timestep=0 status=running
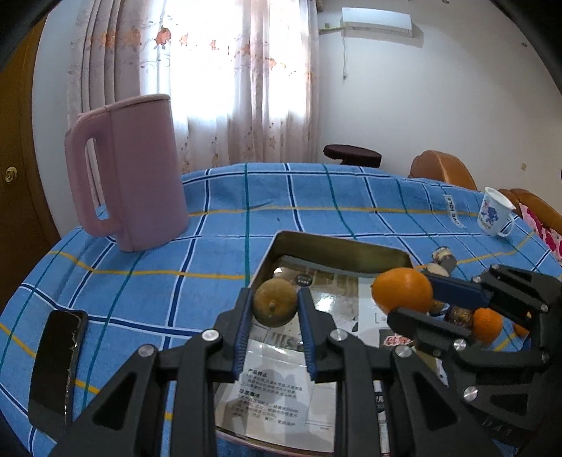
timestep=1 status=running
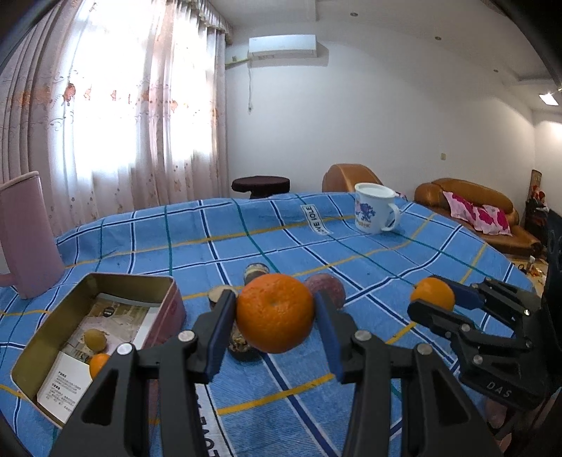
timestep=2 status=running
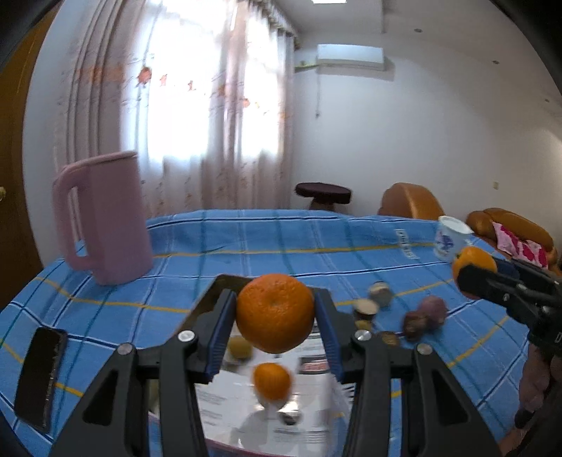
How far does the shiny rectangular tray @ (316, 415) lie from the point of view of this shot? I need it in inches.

5.6

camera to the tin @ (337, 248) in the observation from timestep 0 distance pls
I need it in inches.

8.9

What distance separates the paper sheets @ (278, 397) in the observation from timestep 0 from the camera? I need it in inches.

5.0

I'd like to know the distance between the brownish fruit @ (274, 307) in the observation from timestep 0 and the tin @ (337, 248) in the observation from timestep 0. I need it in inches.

5.5

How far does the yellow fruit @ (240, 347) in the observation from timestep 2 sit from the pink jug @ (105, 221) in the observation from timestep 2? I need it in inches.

10.7

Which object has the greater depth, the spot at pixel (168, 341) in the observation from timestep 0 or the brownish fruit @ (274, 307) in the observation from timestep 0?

spot at pixel (168, 341) in the observation from timestep 0

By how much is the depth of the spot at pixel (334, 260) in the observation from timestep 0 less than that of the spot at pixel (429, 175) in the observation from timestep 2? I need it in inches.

69.1

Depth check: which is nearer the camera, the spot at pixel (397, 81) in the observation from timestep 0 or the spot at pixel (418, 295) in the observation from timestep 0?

spot at pixel (418, 295) in the observation from timestep 0

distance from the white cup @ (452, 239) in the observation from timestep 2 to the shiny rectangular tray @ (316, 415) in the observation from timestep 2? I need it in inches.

19.4

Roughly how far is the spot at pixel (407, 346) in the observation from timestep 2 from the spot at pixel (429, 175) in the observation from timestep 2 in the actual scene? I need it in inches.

102.8

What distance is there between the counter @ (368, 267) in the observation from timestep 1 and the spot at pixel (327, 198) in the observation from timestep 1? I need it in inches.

9.9

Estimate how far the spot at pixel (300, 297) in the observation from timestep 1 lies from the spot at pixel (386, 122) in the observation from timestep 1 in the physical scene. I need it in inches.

108.8

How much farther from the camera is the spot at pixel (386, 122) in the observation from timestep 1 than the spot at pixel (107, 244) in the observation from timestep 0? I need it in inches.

70.1

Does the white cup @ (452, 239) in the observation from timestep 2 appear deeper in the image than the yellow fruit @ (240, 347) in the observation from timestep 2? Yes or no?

Yes.

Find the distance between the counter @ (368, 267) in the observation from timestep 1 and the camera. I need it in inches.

12.3

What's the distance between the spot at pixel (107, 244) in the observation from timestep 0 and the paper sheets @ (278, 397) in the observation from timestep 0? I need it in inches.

13.1

